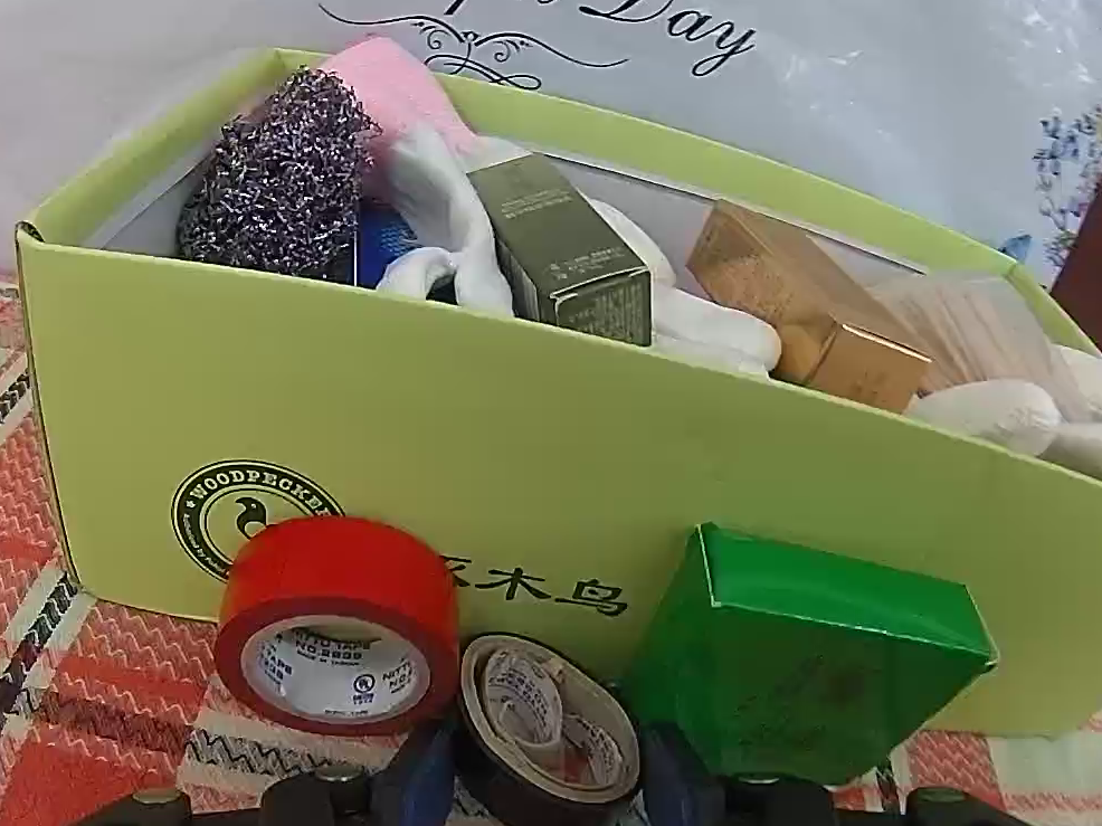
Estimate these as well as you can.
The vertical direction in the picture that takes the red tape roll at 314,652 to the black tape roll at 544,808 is down.
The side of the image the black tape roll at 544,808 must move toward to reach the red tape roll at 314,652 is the left.
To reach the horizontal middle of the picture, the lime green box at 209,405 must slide right.
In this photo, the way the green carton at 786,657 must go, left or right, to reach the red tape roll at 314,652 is left.
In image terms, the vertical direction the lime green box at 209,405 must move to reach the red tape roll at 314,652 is down.
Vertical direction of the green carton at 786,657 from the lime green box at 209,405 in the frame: down
